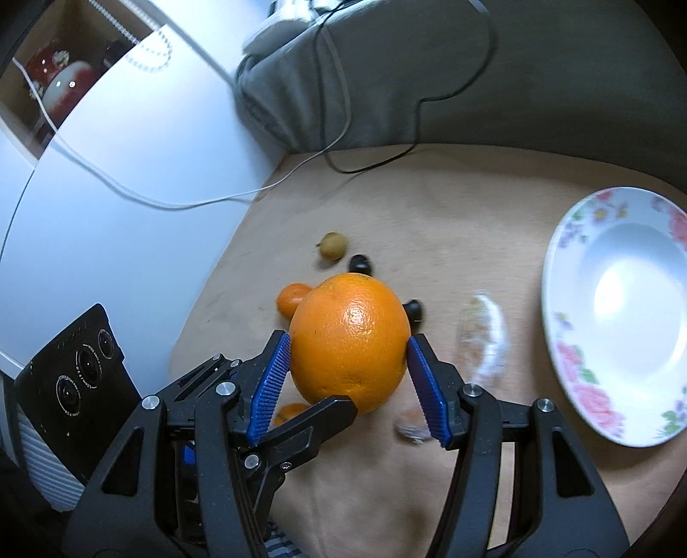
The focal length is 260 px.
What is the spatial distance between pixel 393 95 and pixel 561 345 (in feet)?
0.94

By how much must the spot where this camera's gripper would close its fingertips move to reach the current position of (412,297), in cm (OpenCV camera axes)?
(5.3, -1.5, 8.0)

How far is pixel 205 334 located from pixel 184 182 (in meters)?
0.24

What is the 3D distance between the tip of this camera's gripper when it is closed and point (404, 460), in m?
0.10

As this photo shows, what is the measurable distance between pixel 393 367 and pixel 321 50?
0.32 metres

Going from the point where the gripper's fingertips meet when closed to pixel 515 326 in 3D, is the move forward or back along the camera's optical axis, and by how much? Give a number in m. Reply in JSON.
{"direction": "forward", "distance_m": 0.024}

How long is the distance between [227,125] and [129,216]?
22.2cm

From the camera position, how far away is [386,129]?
0.31m

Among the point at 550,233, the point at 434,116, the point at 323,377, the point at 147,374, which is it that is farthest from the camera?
the point at 147,374

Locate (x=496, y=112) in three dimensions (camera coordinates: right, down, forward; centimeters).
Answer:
(14.8, -15.6, 19.4)

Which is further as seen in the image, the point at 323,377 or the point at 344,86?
the point at 344,86

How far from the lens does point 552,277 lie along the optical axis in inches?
5.06

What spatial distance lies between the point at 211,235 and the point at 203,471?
43.2cm

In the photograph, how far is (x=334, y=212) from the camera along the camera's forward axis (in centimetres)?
31.6

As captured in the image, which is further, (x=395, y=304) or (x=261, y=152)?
(x=261, y=152)

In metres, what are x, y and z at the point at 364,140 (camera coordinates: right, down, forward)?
(0.027, -0.188, 0.347)

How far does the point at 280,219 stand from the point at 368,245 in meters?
0.17

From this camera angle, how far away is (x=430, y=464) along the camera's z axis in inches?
5.28

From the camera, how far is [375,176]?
30.9cm

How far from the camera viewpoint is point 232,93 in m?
0.35

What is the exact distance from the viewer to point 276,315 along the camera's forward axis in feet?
0.93

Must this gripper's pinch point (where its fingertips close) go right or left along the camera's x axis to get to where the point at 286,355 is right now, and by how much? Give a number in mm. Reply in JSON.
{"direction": "left", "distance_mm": 28}

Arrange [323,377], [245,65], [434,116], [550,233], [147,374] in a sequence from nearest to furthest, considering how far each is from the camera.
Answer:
1. [323,377]
2. [550,233]
3. [434,116]
4. [245,65]
5. [147,374]

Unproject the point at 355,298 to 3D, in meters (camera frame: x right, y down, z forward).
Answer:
(0.005, 0.012, 0.119)

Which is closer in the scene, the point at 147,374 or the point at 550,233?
the point at 550,233

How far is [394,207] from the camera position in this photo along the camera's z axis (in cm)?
26.7

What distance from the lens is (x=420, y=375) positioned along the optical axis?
95mm
